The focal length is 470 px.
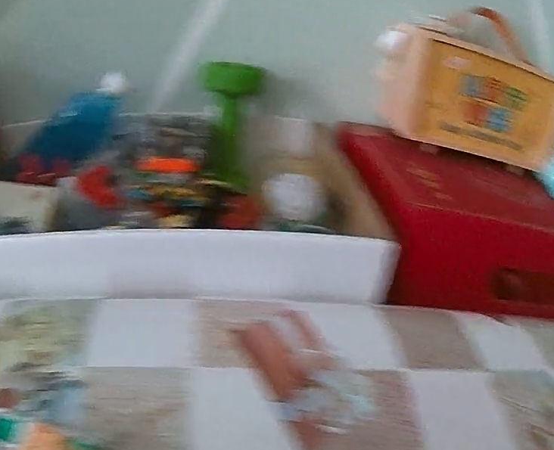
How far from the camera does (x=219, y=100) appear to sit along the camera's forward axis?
0.525m

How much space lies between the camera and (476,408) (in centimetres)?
24.0

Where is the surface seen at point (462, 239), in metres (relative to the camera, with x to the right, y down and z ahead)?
(0.160, 0.004, 0.384)

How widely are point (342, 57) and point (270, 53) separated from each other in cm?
8.6

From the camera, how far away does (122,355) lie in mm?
236

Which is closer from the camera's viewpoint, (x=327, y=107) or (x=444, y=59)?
(x=444, y=59)

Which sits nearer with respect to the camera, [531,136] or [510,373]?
[510,373]

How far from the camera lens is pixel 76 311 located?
26.2 centimetres

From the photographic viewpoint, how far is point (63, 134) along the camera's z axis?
0.483 m

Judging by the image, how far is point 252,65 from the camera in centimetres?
55.4

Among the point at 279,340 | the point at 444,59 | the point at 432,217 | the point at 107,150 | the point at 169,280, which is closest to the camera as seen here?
the point at 279,340

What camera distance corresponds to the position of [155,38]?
20.65 inches

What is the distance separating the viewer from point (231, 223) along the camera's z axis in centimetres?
42.5

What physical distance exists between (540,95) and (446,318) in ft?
1.170

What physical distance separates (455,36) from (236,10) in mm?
248

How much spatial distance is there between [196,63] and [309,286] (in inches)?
13.78

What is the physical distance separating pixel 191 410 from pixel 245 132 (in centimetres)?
41.7

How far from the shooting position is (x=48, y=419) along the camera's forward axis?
194 millimetres

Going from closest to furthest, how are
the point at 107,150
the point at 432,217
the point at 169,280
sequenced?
the point at 169,280, the point at 432,217, the point at 107,150

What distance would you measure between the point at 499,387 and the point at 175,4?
506 mm

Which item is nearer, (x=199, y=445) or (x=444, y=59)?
(x=199, y=445)

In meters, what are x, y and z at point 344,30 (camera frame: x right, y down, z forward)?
(0.087, -0.246, 0.541)

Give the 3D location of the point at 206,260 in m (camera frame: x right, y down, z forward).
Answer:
(-0.046, 0.023, 0.306)
